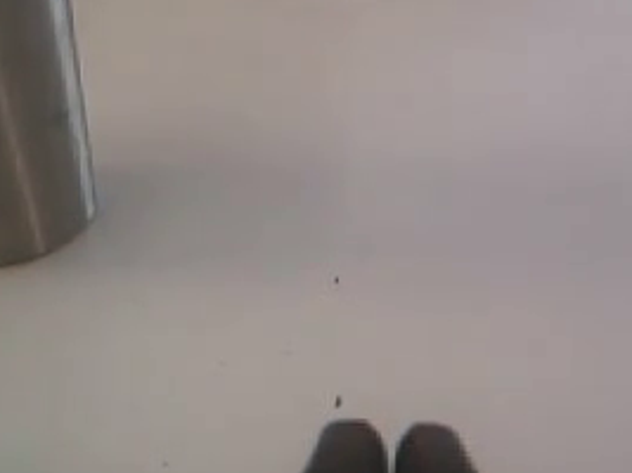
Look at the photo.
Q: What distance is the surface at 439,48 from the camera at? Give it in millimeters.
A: 538mm.
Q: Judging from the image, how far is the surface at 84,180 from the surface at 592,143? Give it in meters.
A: 0.20m.
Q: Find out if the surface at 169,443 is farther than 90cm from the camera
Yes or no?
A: No.
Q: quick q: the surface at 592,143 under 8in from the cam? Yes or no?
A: No.
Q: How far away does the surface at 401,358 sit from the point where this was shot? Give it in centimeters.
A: 37cm.
